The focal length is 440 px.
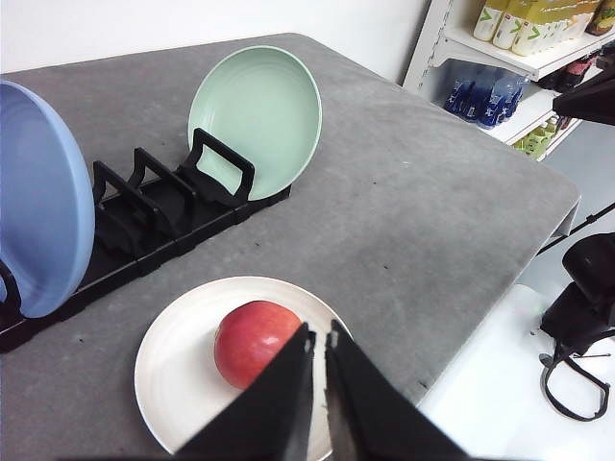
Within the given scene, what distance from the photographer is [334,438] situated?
9.9cm

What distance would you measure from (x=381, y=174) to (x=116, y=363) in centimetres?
49.0

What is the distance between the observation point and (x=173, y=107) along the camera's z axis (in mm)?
741

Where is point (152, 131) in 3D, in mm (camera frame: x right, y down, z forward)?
(-259, -153, 678)

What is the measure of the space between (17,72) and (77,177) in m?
0.546

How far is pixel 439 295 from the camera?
1.809ft

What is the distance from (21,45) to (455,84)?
158.3 centimetres

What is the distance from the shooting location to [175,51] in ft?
2.984

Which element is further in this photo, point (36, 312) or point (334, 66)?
point (334, 66)

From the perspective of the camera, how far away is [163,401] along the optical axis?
371mm

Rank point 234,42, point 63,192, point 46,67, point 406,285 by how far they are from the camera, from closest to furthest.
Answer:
point 63,192
point 406,285
point 46,67
point 234,42

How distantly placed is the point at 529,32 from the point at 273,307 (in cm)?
149.1

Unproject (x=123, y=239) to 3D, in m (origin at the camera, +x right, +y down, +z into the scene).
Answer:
(-0.214, 0.011, 0.478)

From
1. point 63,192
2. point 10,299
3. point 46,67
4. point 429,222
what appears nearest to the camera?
point 63,192

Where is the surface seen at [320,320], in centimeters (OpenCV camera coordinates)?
(0.1, 9.6, 46.1)

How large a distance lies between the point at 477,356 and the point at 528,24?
137.2 cm

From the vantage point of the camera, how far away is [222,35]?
1.017 m

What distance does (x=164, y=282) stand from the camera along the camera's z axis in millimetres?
475

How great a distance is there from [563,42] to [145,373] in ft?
6.756

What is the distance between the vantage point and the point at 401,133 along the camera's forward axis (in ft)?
2.813

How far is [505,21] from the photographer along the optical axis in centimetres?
149.3

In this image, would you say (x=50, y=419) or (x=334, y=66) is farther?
(x=334, y=66)

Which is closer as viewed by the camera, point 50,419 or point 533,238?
point 50,419
